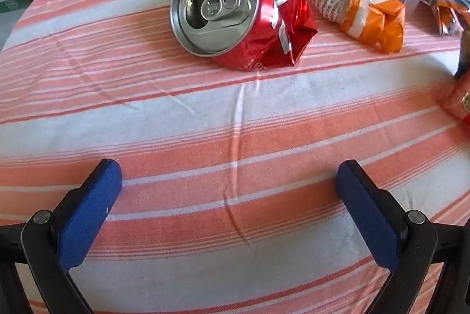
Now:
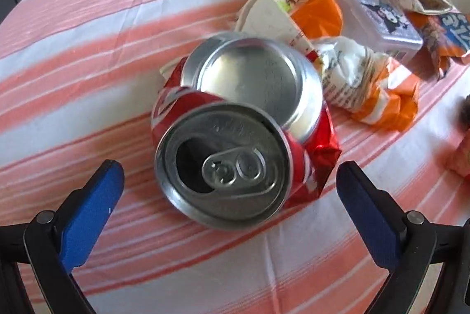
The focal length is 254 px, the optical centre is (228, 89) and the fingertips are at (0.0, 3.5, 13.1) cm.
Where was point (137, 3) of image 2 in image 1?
out of view
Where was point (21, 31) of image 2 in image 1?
out of view
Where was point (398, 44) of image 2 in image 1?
out of view
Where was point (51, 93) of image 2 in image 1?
out of view
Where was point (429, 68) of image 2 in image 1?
[433, 24]
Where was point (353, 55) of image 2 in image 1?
out of view
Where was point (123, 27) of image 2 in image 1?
out of view
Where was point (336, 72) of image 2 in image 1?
out of view
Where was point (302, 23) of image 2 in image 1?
out of view
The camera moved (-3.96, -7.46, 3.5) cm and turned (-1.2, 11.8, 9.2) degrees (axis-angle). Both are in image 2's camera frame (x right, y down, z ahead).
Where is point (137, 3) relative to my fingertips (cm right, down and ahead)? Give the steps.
Match in image 1: out of view, so can't triangulate
Depth ≈ 20.3 cm
Right of the camera ≈ -7.9 cm
Down from the camera ≈ -7.5 cm
Offset = (right, down, depth) - fingertips = (-7.9, -7.5, 20.3) - (0.0, 3.5, 13.1) = (-7.9, -11.0, 7.2) cm
Is that point where the fingertips would close? no
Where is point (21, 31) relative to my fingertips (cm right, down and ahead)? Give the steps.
Match in image 1: out of view, so can't triangulate
Depth ≈ 17.8 cm
Right of the camera ≈ -19.8 cm
Down from the camera ≈ -5.5 cm
Offset = (right, down, depth) - fingertips = (-19.8, -5.5, 17.8) - (0.0, 3.5, 13.1) = (-19.8, -9.0, 4.7) cm
Is that point where the fingertips would close? no
